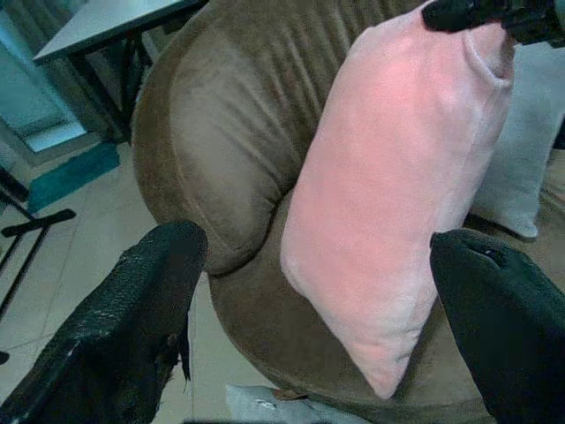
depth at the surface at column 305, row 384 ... 51 cm
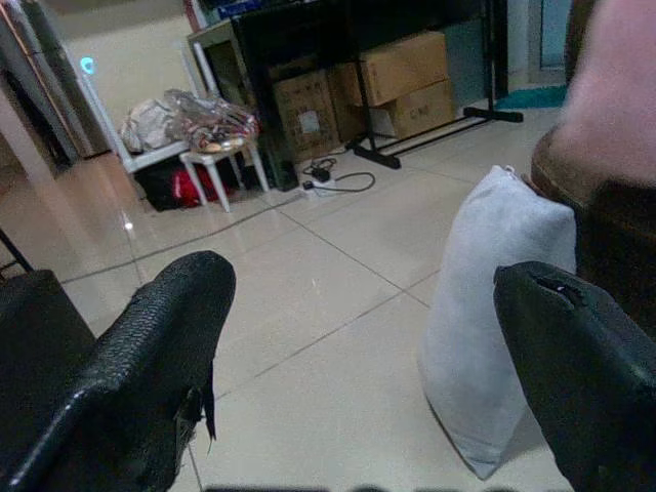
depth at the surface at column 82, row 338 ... 88 cm
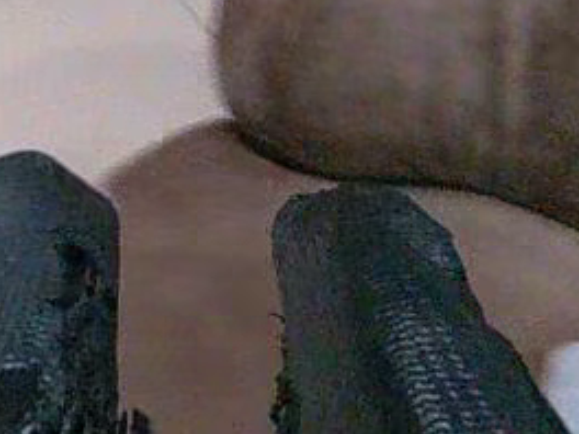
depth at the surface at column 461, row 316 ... 7 cm
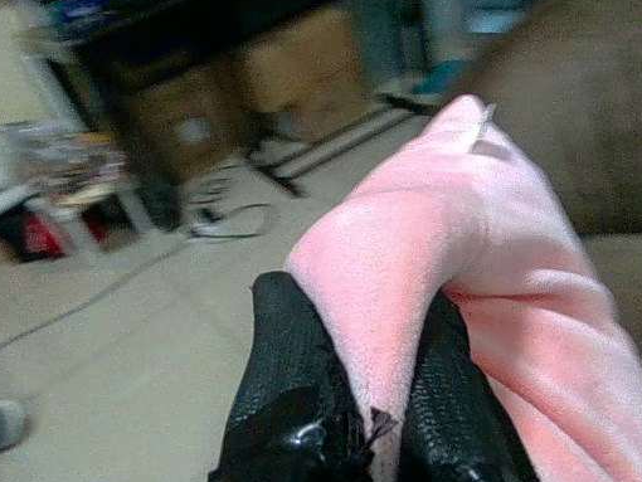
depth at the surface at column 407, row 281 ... 7 cm
